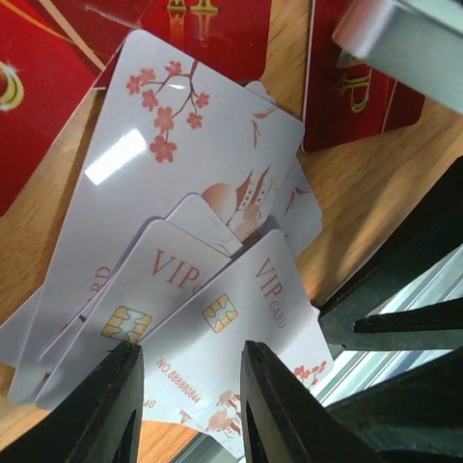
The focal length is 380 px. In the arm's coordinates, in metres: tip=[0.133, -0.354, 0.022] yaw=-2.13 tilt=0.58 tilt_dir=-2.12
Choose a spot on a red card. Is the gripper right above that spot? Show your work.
Red card: at (352, 101)
Going straight down, the gripper lands at: (175, 342)
Offset right in the picture ≈ 0.060 m
Offset up in the picture ≈ 0.058 m
Picture right, in the arm's axes = (cos(yaw), sin(yaw)) = (cos(-2.13), sin(-2.13)) = (-0.531, -0.848)
Picture up, in the arm's axes = (-sin(yaw), cos(yaw)) = (0.848, -0.531)
Move = offset right × picture right + offset up × picture up = 0.060 × (-0.531, -0.848) + 0.058 × (0.848, -0.531) = (0.017, -0.082) m
New position = tip + move = (0.133, -0.354) + (0.017, -0.082) = (0.150, -0.436) m
Length of the move = √(0.017² + (-0.082)²) = 0.084 m
Lined up (within 0.02 m)? 0.084 ≥ 0.02, so no
